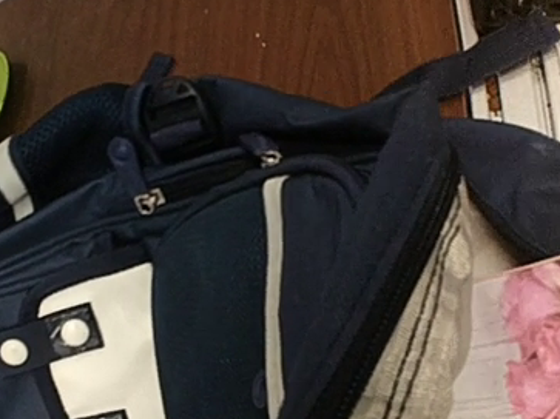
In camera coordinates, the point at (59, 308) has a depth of 9.2 in.
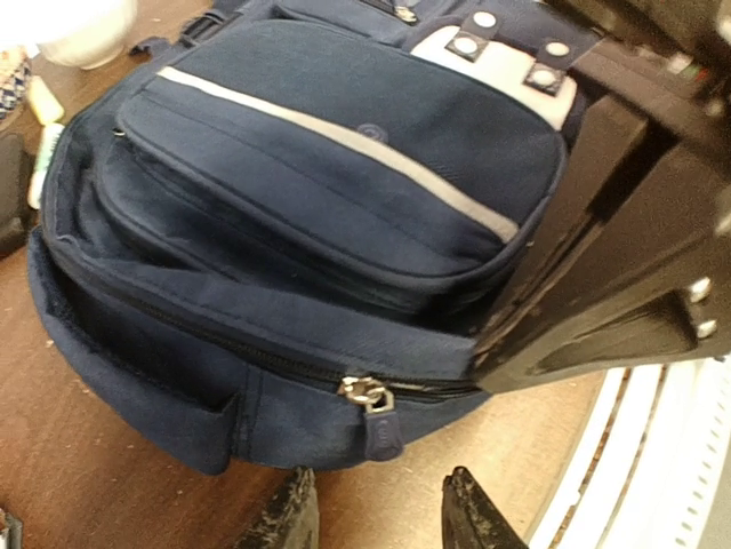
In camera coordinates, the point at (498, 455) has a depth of 7.0 in.
